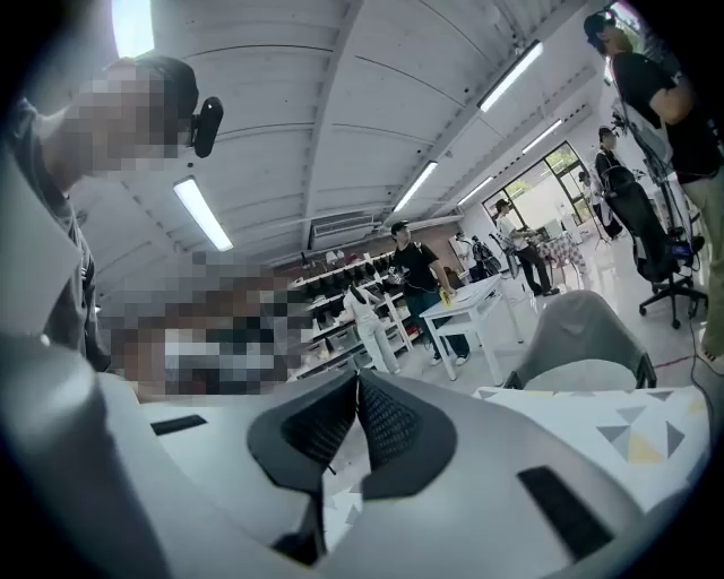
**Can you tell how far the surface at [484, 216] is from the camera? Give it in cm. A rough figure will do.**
Around 435 cm.

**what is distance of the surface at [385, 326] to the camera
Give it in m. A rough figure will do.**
The depth is 3.02 m.

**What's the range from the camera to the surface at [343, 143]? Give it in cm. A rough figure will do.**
It's 170 cm away.

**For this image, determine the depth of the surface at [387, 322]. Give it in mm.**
It's roughly 3068 mm from the lens.

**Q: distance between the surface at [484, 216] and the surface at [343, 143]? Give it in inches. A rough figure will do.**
187 in or so.

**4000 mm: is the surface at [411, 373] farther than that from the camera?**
No.

